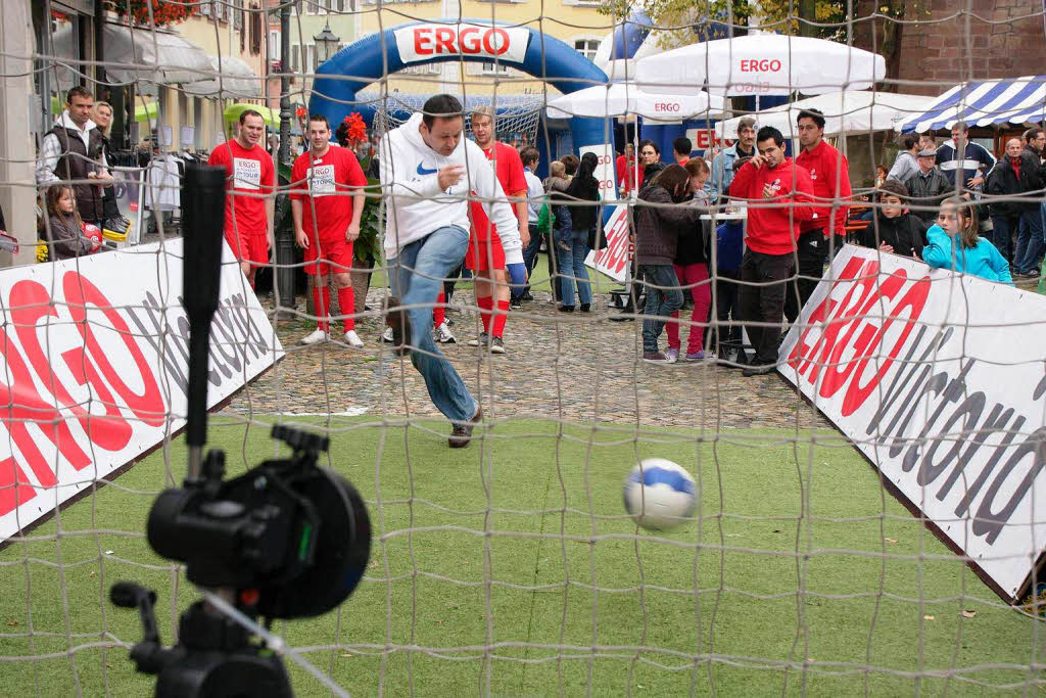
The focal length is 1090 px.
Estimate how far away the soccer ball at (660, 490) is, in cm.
360.2
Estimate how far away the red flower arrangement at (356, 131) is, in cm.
1144.5
